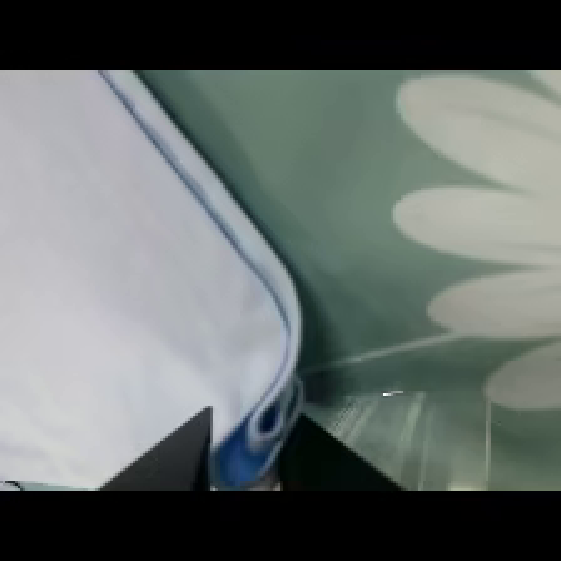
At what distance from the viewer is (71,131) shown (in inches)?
6.11

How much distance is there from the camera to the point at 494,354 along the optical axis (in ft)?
0.442

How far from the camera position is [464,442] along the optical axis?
153 mm

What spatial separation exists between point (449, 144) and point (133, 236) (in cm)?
9.2

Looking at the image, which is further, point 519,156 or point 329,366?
point 329,366

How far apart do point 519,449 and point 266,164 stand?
96mm

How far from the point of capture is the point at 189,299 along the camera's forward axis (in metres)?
0.171

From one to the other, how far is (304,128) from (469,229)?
1.59 inches

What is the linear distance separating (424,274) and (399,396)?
1.55 inches

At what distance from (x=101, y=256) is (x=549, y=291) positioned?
12.5cm

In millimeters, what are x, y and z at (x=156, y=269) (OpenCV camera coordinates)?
(-26, -13, 170)

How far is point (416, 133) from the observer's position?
11.1cm

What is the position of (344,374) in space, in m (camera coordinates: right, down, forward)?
(0.028, 0.018, 0.162)

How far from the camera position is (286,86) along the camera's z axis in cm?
11.9

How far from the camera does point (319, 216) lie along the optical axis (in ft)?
0.447

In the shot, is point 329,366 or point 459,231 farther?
point 329,366

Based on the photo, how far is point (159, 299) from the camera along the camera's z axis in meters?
0.179

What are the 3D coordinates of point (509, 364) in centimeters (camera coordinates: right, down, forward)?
(6.2, 1.2, 13.4)

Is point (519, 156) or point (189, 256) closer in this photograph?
point (519, 156)

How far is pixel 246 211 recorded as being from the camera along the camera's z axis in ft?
0.465

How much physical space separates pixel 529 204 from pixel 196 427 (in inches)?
4.27
